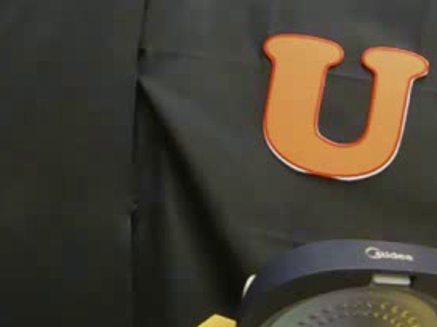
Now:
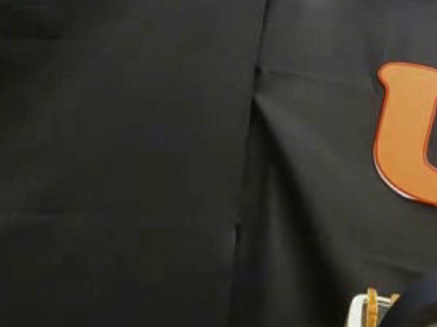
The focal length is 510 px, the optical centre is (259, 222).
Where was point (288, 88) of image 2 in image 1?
[174, 68]
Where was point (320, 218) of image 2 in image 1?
[215, 199]
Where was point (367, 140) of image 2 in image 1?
[256, 115]
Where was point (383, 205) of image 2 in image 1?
[276, 181]
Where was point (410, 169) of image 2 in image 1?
[302, 142]
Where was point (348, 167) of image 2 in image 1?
[238, 144]
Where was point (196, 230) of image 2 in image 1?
[90, 219]
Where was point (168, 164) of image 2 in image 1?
[55, 155]
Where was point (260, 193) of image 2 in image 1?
[153, 177]
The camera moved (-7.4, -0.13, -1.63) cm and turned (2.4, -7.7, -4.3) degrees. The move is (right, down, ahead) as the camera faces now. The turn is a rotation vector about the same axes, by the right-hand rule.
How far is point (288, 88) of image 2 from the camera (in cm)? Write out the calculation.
Match in image 1: (174, 68)
Lens distortion: too large to triangulate
Depth by eye ≈ 102.7 cm
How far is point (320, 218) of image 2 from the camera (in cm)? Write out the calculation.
Match in image 1: (215, 199)
Lens distortion: small
With the camera's turn undone = (215, 199) rotated by (-2.4, 7.7, 4.3) degrees = (285, 220)
Shift in x = 285 − 320 = -35 px
Pixels from centre = 285 − 259 = 26 px
Depth = (focal length × move right − pixels from centre × move ahead) ÷ shift = (510 × (-7.4) − 26 × (-1.63)) ÷ (-35) = (-3774 − (-42.38)) ÷ (-35) = -3731.62 ÷ (-35) = 106.6 cm
